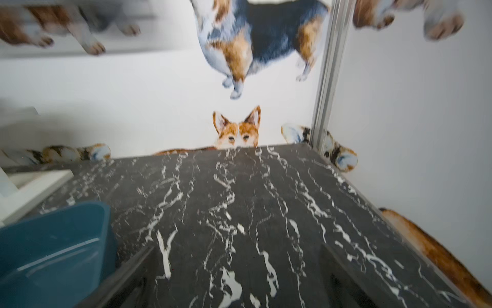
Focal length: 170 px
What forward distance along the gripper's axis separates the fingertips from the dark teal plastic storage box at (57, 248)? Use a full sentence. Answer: In the gripper's forward direction, the gap from the tips to the dark teal plastic storage box at (57, 248) measures 10.7 cm.
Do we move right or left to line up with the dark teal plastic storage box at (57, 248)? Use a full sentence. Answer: With the gripper as reference, the dark teal plastic storage box at (57, 248) sits to the left.
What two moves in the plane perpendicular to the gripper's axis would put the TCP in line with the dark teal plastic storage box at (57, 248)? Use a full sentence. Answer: To center the dark teal plastic storage box at (57, 248) on the tool axis, the gripper moves 27.2 cm to the left and 14.1 cm down.
